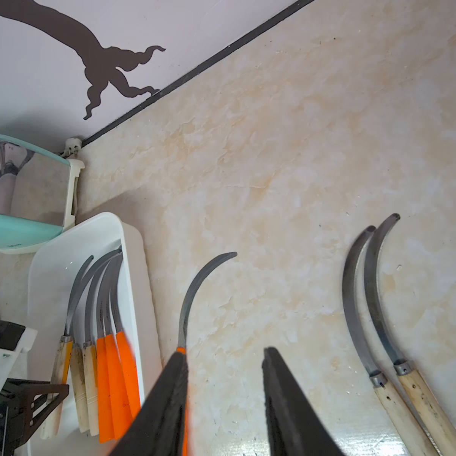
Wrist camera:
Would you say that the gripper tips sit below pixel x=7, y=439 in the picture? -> no
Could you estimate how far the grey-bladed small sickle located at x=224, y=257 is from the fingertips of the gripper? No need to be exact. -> 324 mm
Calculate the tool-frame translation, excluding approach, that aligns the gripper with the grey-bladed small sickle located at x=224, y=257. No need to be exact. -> left by 3 mm, down by 150 mm
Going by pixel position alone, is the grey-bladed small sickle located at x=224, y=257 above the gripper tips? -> yes
